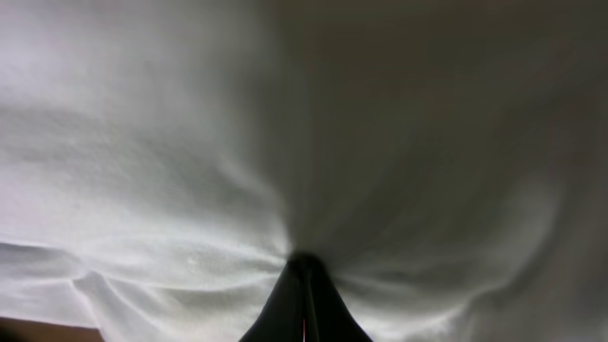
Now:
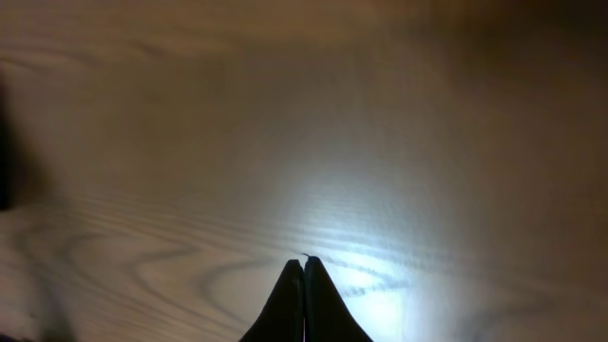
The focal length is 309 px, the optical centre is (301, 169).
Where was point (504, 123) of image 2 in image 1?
out of view
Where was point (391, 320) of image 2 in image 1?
out of view
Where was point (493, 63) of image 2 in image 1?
out of view
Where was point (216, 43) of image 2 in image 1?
out of view
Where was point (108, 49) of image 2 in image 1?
out of view
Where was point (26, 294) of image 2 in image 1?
out of view
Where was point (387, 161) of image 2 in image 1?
out of view
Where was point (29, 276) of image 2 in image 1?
out of view
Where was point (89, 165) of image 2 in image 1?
out of view
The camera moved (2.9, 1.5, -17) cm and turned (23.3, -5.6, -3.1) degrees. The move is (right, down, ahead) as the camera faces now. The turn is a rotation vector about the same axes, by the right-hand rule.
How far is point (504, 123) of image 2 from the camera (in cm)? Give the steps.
Same point in image 1: out of view, so can't triangulate
Estimated depth ≈ 18.9 cm
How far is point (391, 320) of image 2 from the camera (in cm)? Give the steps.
Same point in image 1: out of view, so can't triangulate
Estimated depth ≈ 24.0 cm
